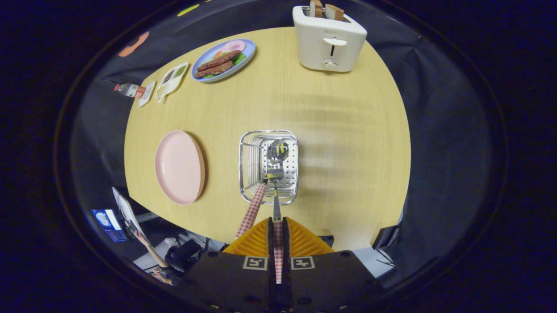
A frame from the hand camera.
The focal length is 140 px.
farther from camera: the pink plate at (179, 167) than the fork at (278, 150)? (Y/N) Y.
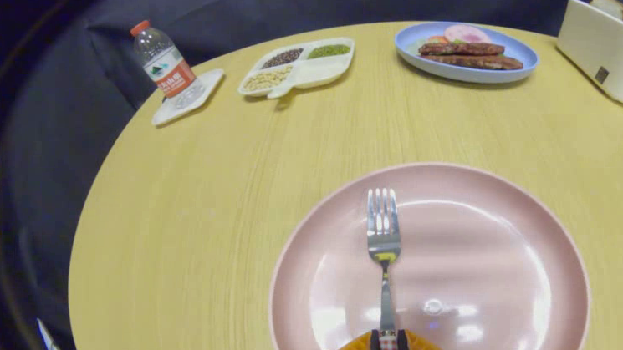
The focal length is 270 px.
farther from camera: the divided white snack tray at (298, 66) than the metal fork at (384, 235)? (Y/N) Y.
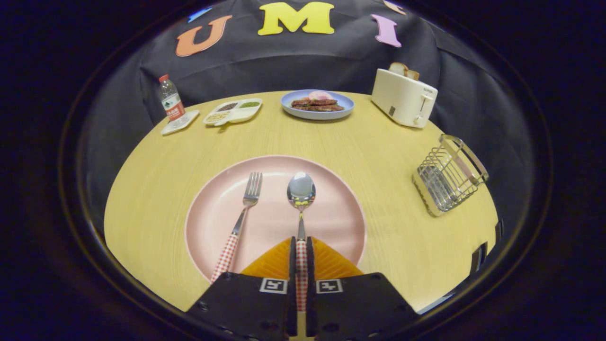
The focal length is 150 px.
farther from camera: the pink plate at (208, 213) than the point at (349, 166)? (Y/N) N.
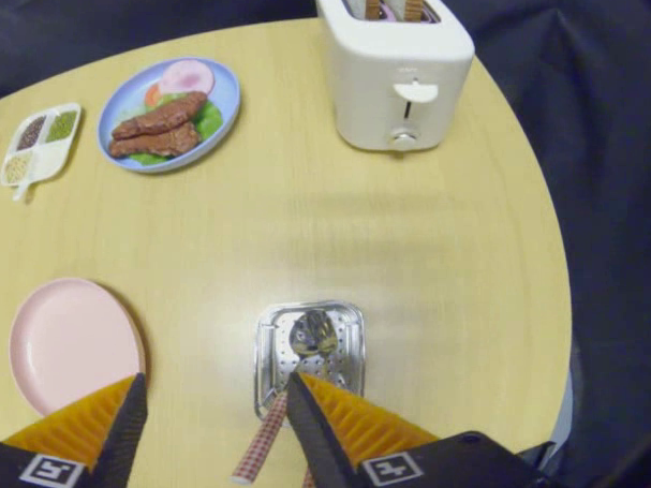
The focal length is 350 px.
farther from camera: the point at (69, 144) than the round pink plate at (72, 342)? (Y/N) Y.
